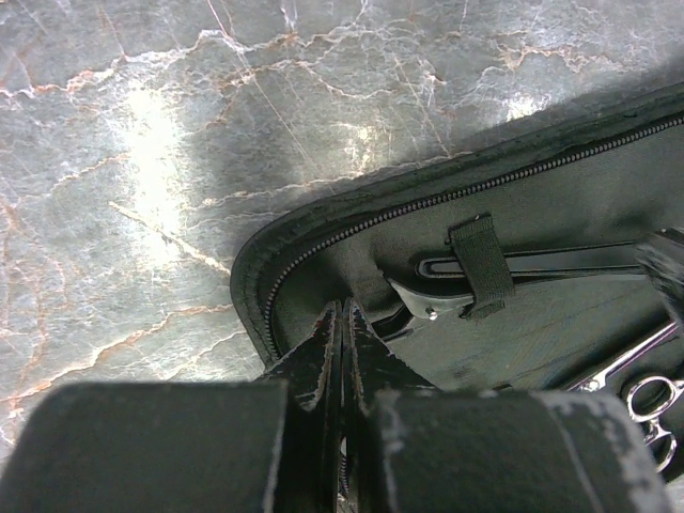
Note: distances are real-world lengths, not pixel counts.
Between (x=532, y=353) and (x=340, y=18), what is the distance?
153 mm

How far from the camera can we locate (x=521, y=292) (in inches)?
6.55

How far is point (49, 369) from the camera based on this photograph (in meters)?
0.14

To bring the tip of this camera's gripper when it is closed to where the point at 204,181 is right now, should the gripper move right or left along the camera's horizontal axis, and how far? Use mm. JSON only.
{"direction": "left", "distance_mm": 42}

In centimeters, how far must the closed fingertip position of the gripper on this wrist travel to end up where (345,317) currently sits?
2.0

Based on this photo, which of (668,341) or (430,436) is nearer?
(430,436)

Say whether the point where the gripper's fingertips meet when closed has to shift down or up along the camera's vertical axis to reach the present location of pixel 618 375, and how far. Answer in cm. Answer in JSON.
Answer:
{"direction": "down", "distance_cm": 3.7}

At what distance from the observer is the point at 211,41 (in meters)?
0.11

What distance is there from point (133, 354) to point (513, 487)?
146 millimetres

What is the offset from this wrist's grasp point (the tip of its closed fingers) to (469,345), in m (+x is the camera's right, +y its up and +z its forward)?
(0.052, -0.018, 0.024)

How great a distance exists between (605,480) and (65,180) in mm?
137

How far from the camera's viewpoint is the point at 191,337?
147 millimetres

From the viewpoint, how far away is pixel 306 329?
0.15 meters

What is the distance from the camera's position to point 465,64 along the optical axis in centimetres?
12.9

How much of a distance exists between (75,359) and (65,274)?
33 mm

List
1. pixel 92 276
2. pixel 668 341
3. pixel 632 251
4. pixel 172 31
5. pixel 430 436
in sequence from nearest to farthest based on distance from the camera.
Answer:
pixel 430 436, pixel 172 31, pixel 92 276, pixel 632 251, pixel 668 341

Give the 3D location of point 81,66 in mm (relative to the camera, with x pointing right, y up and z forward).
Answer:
(-69, 49, 107)

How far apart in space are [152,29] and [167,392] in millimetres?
107

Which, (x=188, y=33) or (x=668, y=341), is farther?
(x=668, y=341)

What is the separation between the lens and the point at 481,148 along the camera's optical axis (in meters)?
0.14

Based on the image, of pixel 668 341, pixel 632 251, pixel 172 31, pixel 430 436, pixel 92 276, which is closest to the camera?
pixel 430 436

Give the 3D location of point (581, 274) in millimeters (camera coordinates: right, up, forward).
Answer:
(92, -6, 163)

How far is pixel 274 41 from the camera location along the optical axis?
11.4 centimetres

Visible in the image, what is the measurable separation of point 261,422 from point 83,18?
11.7 cm

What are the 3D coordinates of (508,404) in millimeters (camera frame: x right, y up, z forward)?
(13, -12, 33)

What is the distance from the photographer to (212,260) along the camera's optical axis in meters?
0.14

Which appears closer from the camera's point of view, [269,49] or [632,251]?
[269,49]
